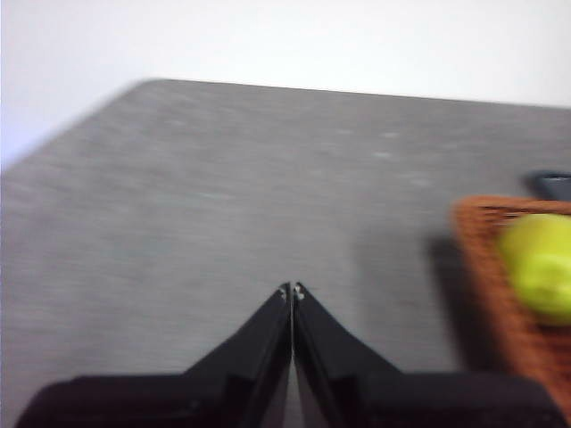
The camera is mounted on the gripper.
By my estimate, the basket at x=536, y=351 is 19.1 centimetres from the camera.
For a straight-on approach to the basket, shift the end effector 11.5 centimetres right and 5.6 centimetres down.
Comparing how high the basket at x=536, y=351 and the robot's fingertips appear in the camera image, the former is lower.
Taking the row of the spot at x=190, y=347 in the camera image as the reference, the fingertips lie above it.
